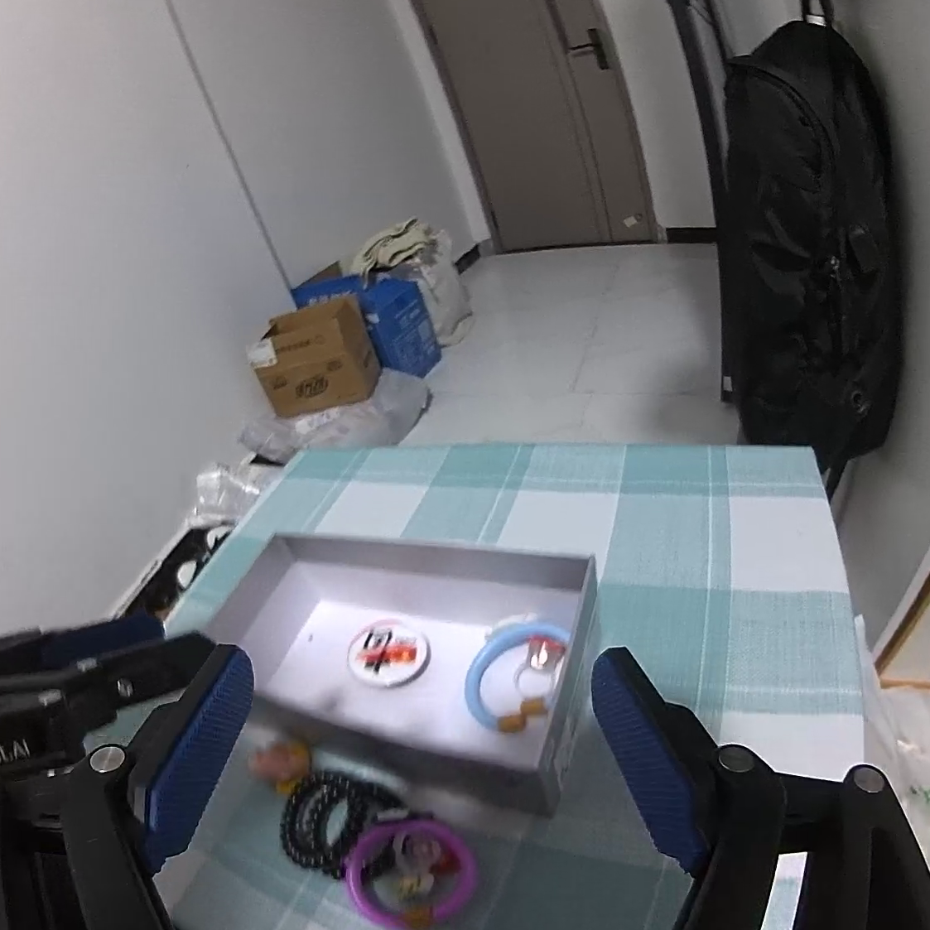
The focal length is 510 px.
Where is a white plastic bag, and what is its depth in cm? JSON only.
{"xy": [377, 421], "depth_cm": 118.1}
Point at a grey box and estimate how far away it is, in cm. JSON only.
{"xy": [308, 593], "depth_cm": 31.2}
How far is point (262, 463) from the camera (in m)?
1.26
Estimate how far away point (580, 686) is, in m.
0.20
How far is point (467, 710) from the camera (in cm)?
23.5
